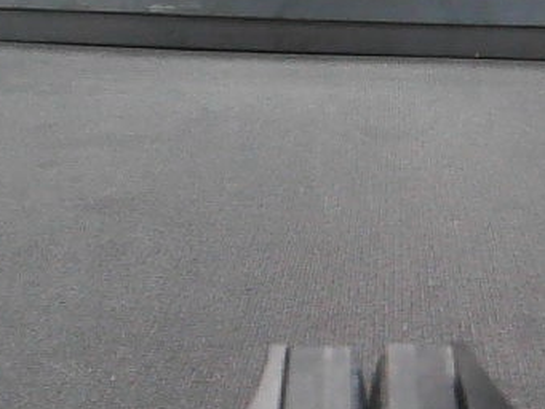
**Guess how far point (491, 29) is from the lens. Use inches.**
34.6 inches

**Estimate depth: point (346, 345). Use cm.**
38.5 centimeters

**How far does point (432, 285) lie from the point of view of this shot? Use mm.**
436 millimeters

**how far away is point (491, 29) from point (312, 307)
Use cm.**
57.5 centimeters

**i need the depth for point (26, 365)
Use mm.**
380 millimeters

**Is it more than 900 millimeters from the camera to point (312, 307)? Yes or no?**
No

